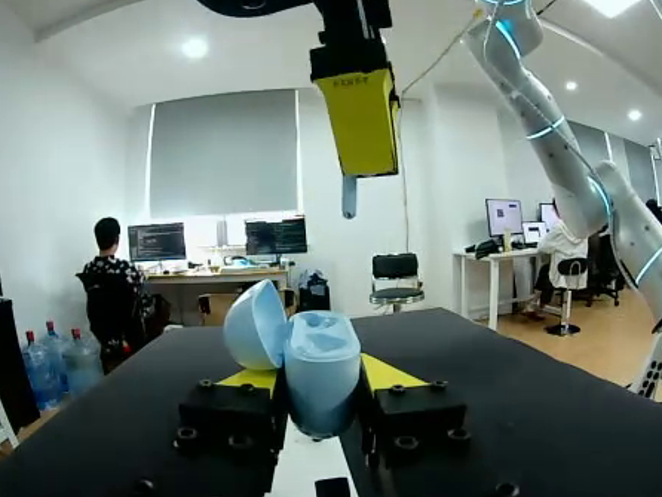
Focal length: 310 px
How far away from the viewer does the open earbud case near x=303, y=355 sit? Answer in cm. 9.5 cm
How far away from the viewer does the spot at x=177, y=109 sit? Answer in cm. 272.6 cm
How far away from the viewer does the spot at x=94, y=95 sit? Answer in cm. 196.0 cm
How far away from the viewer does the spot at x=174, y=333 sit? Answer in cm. 63.1 cm
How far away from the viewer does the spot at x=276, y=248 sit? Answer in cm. 264.7 cm
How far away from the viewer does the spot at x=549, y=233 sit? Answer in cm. 199.9 cm
